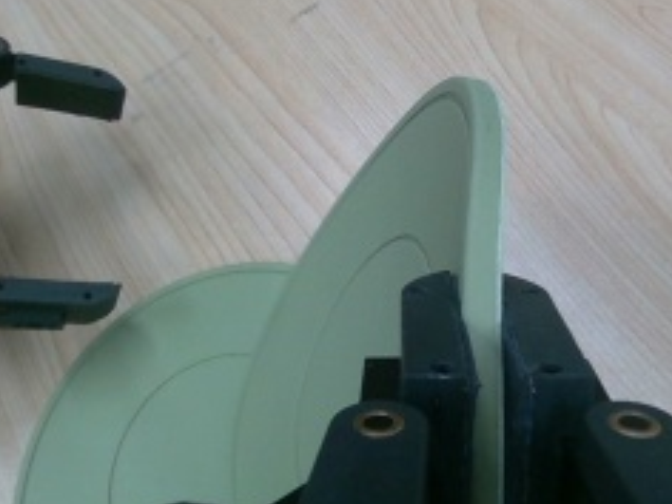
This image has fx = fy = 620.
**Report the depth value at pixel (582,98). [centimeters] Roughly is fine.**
26 cm.

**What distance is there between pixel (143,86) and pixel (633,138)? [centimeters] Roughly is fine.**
24 cm.

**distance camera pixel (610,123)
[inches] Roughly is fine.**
10 in.

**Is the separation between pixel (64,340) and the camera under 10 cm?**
No.

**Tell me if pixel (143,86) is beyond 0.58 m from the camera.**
No.

